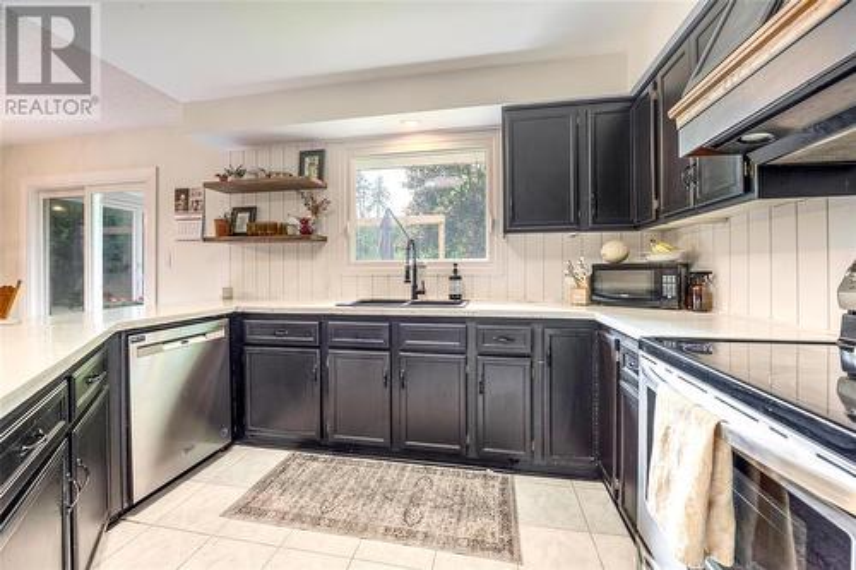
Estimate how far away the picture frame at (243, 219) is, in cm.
341.0
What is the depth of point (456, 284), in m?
2.951
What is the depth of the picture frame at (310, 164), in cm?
327.0
